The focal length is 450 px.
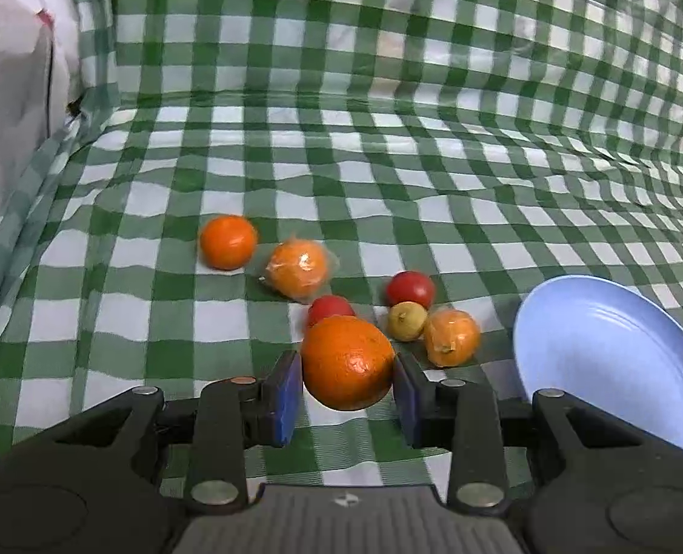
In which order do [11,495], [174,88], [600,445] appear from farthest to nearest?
[174,88] > [600,445] > [11,495]

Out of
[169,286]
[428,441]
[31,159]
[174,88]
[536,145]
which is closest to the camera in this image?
[428,441]

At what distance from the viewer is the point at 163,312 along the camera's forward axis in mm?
265

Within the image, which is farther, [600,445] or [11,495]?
[600,445]

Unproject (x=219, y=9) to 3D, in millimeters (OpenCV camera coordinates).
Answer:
(-135, -289, 418)

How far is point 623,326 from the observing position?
32.9 centimetres

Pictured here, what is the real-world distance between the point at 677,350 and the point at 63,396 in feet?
1.458

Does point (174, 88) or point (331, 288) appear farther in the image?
point (174, 88)

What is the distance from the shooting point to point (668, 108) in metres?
0.599

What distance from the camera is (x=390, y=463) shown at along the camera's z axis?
22.7 centimetres

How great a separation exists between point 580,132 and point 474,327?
50.7cm

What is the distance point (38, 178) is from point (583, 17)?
695 mm

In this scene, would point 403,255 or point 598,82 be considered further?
point 598,82

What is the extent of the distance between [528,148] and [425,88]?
15.2 centimetres

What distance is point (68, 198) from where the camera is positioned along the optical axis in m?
0.323

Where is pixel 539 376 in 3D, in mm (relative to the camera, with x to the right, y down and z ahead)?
(131, 68, 277)

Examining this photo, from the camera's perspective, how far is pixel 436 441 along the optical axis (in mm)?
101

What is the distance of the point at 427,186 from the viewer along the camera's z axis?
1.424 ft

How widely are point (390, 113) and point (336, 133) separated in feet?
0.328

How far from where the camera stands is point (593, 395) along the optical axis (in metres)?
0.275

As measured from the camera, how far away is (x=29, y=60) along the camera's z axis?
0.266 m

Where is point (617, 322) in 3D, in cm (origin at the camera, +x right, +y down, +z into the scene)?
(23.3, 4.1, 33.0)

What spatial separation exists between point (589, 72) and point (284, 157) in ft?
1.583
